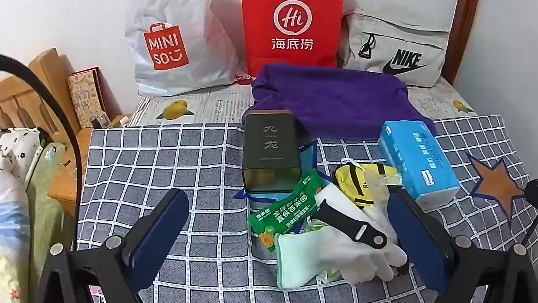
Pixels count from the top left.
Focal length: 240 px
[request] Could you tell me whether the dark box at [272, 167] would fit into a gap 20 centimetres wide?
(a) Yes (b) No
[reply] (a) Yes
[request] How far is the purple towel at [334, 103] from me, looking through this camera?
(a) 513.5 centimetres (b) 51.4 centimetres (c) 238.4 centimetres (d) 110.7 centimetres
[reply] (b) 51.4 centimetres
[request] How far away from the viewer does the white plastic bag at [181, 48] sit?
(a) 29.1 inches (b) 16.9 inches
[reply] (b) 16.9 inches
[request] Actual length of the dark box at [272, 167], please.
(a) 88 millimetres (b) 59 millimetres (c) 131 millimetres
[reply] (c) 131 millimetres
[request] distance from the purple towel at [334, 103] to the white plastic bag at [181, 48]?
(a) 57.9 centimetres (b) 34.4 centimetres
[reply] (b) 34.4 centimetres
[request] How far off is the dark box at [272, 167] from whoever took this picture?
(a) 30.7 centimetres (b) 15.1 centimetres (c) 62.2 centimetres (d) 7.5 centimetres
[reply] (a) 30.7 centimetres
